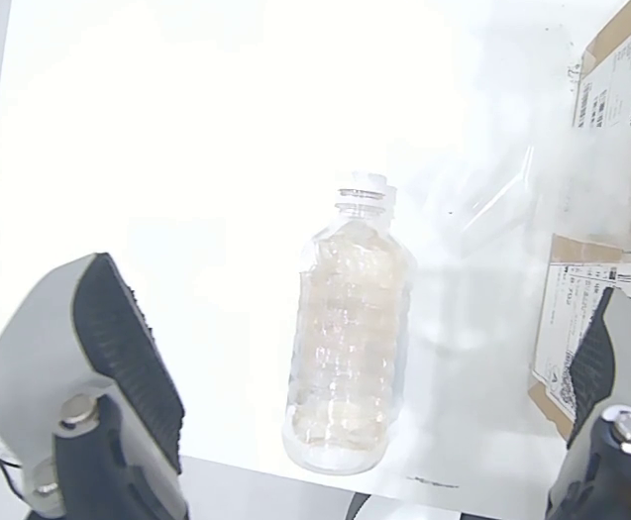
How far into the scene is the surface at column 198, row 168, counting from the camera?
Close to 28.4 centimeters.
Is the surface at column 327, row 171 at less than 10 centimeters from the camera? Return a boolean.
false
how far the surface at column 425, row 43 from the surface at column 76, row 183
The distance is about 22.1 centimeters.
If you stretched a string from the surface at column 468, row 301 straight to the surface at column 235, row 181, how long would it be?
Roughly 15.3 centimeters.
